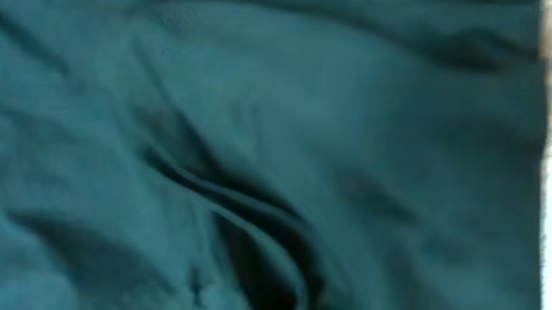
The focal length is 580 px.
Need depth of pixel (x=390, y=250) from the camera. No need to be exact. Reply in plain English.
From the viewpoint of this photo, pixel (x=390, y=250) is 0.26m away.
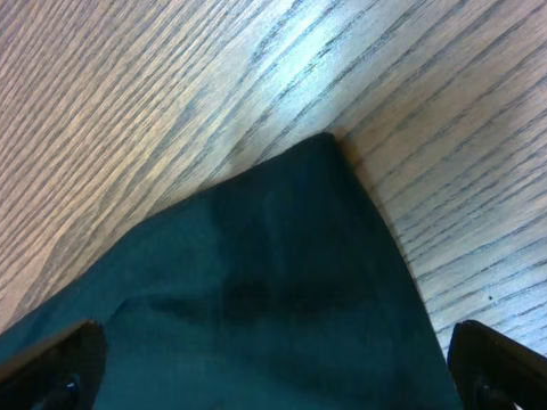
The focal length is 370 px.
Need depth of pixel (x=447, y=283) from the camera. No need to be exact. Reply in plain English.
From the viewpoint of this photo, pixel (x=447, y=283) is 0.16m away.
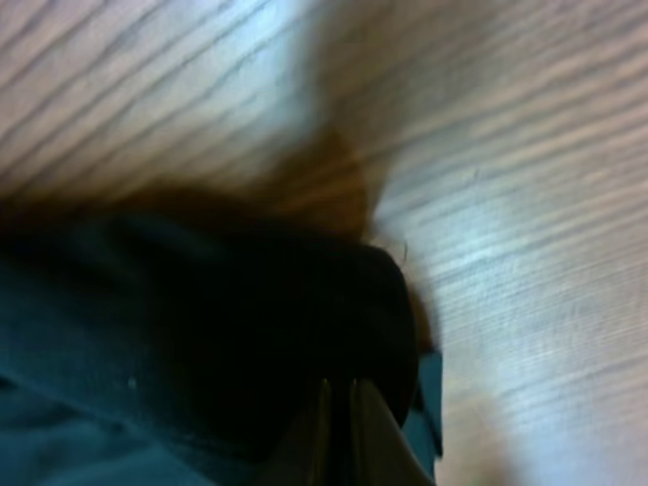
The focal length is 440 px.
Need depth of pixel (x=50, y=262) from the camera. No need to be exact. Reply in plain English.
From the viewpoint of this photo, pixel (x=50, y=262) is 0.19m away.
